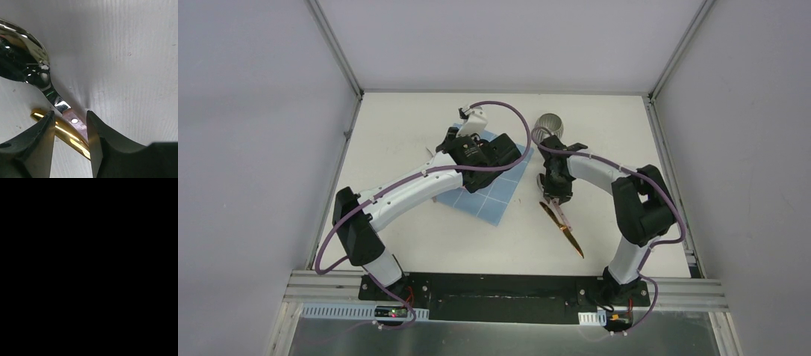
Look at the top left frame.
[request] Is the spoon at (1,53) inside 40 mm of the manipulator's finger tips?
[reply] No.
